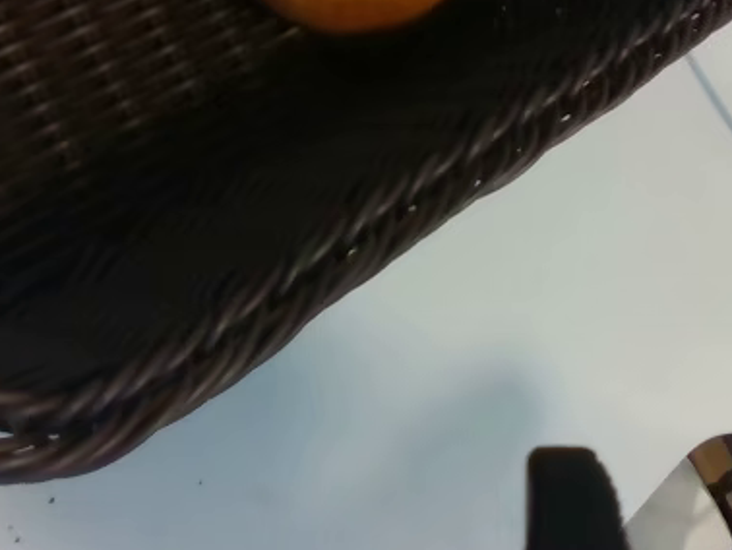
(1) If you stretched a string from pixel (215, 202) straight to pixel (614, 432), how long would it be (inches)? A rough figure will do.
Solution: ~5 in
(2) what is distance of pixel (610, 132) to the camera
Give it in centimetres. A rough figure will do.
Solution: 28 cm, roughly.
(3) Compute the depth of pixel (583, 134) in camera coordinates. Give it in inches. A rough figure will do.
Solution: Maybe 11 in.
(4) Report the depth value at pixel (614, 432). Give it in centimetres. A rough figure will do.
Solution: That's 27 cm.
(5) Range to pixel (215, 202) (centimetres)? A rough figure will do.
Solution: It's 20 cm away.
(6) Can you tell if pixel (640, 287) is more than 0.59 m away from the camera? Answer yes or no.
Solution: no
